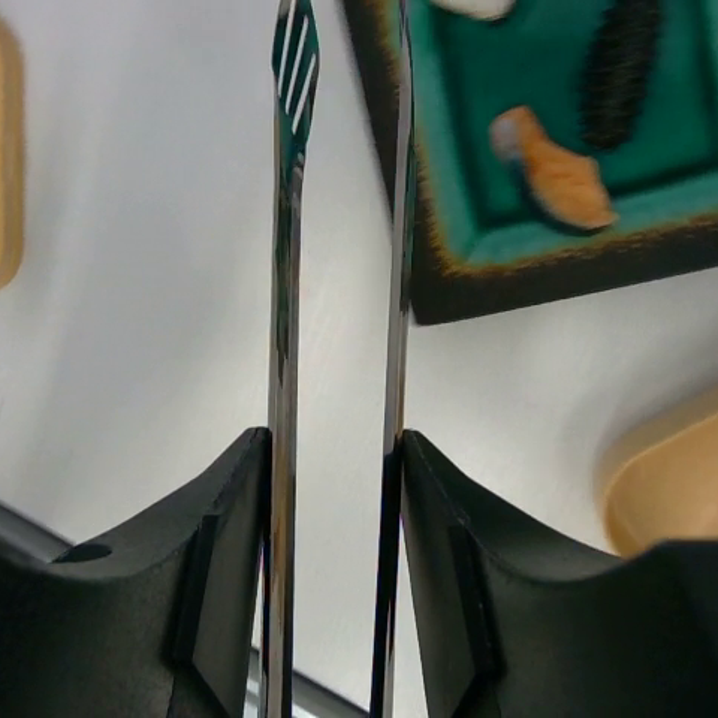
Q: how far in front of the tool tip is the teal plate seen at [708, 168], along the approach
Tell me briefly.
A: Something like 6.6 inches.
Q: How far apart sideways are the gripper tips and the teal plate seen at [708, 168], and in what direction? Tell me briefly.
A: Best guess: 7.0 inches to the right.
